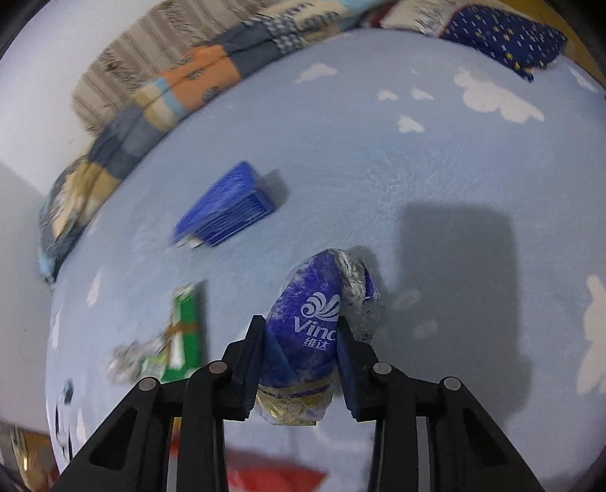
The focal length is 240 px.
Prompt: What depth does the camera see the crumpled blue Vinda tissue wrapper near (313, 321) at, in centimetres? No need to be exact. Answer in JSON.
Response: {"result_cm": 10}

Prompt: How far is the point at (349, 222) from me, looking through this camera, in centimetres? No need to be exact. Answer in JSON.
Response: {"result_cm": 17}

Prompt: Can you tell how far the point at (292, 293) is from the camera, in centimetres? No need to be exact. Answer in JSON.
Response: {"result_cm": 11}

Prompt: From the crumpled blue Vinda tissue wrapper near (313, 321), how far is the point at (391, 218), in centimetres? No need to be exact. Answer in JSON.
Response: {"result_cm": 10}

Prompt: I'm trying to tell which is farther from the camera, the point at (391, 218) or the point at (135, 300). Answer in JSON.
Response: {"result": "point at (135, 300)"}

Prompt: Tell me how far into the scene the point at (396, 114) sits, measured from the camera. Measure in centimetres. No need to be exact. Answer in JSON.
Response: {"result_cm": 22}

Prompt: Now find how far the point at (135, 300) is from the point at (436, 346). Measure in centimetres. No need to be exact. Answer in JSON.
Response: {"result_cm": 31}

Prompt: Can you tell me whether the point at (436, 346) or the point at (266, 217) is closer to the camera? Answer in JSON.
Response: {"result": "point at (436, 346)"}

